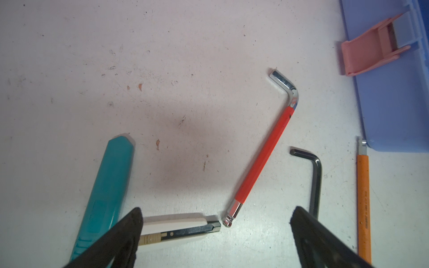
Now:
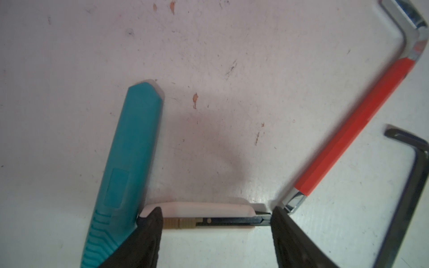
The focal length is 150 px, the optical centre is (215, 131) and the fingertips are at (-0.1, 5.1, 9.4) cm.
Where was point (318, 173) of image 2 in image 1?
[248, 186]
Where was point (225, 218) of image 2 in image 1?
[184, 229]
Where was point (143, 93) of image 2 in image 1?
[120, 143]
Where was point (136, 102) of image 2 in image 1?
[114, 149]
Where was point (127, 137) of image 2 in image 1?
[106, 176]
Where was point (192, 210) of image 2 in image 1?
[158, 227]
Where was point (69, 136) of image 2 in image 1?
[59, 180]
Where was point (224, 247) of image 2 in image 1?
[186, 257]
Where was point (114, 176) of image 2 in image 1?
[96, 206]
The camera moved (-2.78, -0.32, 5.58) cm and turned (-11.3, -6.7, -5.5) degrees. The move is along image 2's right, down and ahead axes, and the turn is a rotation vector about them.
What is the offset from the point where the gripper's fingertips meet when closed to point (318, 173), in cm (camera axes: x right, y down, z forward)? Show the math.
Same point in image 1: (248, 186)
Lens distortion: small
Corrected for the turn = (248, 186) rotated by (11.3, 6.7, 5.5) degrees = (261, 159)
Parallax in x = 261 - 318 = -57 px
Pixels from centre = 261 - 215 = 46 px
Depth = (focal length * move right - pixels from centre * move ahead) / parallax = (150 * (-2.78) - 46 * 5.58) / (-57) = (-417 - 256.68) / (-57) = -673.68 / (-57) = 11.8 cm
Right of the camera ≈ 8.1 cm
Down from the camera ≈ 3.1 cm
From the fingertips = (right, down, depth) - fingertips = (8.1, 3.1, 11.8) - (-0.1, 5.1, 9.4) = (8.2, -2.0, 2.4) cm
Would closing now pinch that exact spot? no
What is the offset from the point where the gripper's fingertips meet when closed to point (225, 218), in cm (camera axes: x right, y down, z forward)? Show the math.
Same point in image 1: (184, 229)
Lens distortion: small, but non-square pixels can throw off triangulation
Estimated depth ≈ 11.5 cm
Right of the camera ≈ 0.7 cm
Down from the camera ≈ 6.2 cm
From the fingertips = (right, down, depth) - fingertips = (0.7, 6.2, 11.5) - (-0.1, 5.1, 9.4) = (0.8, 1.1, 2.1) cm
Would closing now pinch that exact spot? no
